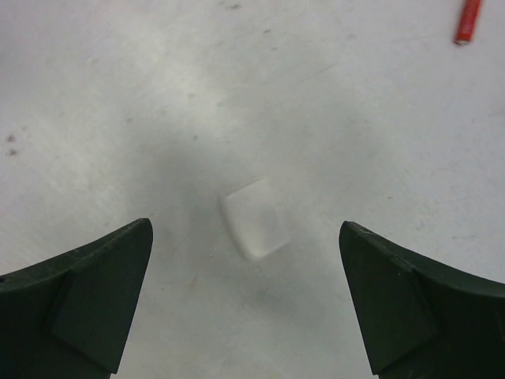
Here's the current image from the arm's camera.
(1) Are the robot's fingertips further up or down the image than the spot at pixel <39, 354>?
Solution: up
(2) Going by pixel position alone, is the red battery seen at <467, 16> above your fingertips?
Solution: yes
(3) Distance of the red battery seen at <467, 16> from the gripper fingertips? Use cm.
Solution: 21.8
